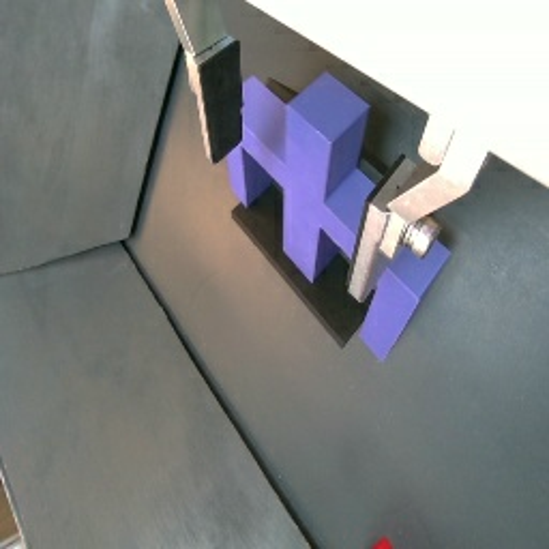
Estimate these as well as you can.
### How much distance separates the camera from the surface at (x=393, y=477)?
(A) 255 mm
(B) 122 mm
A

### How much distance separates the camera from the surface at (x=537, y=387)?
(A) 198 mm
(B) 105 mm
A

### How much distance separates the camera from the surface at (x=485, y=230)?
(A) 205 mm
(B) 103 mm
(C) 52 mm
A

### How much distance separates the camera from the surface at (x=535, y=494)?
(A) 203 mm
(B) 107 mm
A

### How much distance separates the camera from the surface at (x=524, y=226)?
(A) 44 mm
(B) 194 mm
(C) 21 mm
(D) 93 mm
B

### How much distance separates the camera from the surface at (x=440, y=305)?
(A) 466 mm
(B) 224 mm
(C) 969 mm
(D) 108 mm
B

